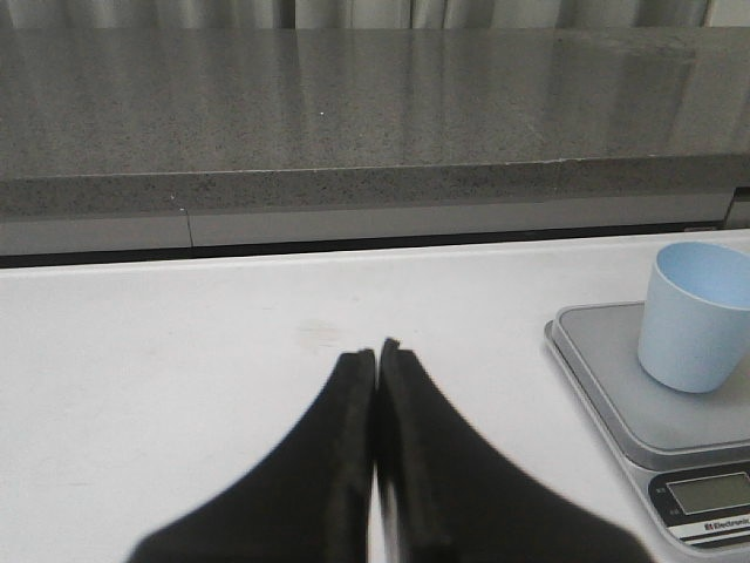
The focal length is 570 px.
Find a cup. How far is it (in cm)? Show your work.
Location: (694, 340)
Endpoints: (686, 390), (710, 244)
Size in the image = √((710 − 686)² + (390 − 244)²) = 148 px
Real size ≈ 9.9 cm
Distance from the camera = focal length × real size ÷ size in the image = 570 × 9.9 ÷ 148 = 38.1 cm
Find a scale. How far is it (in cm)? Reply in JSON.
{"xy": [681, 445], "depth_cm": 35.7}
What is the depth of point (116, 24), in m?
1.032
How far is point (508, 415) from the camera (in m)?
0.422
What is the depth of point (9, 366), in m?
0.456
